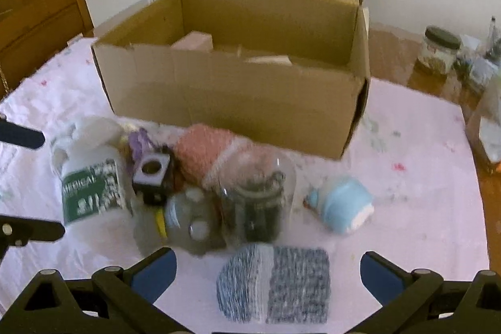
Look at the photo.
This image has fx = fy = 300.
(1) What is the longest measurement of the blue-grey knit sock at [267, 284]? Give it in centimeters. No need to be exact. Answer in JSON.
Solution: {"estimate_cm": 8}
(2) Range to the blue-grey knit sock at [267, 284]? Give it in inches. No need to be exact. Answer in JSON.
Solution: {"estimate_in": 7}
